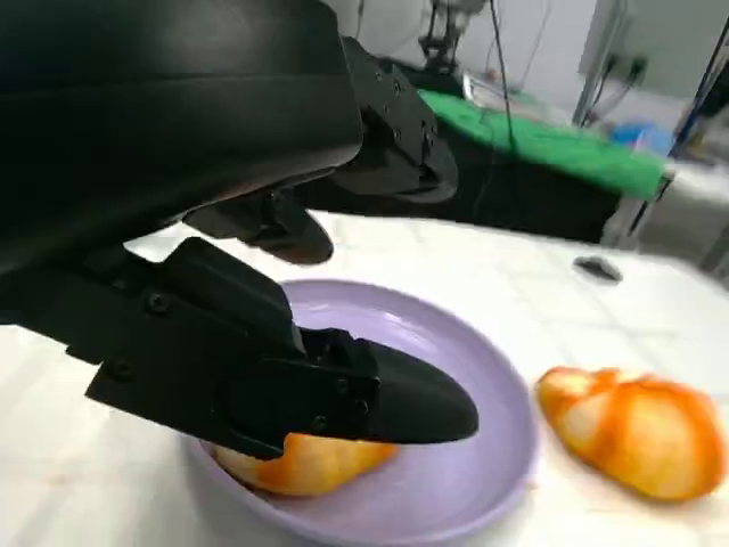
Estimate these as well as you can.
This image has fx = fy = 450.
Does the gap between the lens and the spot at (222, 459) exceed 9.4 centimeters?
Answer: yes
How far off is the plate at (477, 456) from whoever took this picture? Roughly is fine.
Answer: roughly 24 centimeters
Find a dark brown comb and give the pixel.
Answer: no dark brown comb in view
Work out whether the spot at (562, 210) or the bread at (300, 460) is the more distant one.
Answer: the spot at (562, 210)
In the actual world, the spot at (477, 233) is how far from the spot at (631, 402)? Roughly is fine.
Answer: roughly 33 centimeters
